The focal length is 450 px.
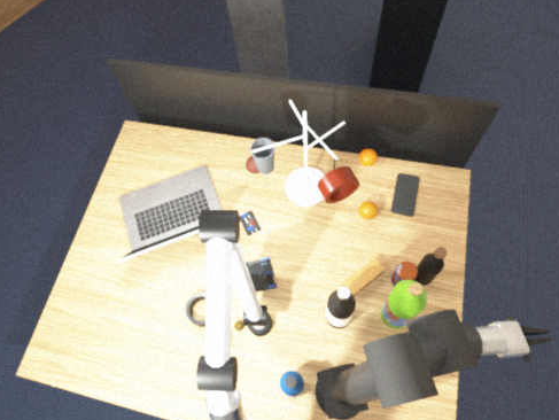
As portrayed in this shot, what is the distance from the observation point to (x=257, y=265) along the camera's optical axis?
4.252ft

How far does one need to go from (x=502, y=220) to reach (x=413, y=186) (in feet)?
3.74

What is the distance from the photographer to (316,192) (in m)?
1.58

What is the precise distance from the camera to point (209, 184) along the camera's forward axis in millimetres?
1626

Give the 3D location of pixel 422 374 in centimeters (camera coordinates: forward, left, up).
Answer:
(83.7, -25.8, -29.7)

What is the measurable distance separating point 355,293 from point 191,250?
22.24 inches

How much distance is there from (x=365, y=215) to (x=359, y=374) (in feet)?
2.07

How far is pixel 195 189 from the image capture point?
1620 mm

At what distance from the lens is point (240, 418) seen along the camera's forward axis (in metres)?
0.84

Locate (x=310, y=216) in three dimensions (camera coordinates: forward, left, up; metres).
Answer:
(1.561, -0.105, -0.021)

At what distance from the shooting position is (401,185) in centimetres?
157.7

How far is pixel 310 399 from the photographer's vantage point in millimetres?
1323

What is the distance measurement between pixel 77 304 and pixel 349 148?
1151mm

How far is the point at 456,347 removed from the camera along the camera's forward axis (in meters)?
0.92

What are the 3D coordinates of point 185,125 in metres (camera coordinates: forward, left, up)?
(1.896, 0.404, 0.362)

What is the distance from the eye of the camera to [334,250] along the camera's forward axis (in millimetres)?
1504
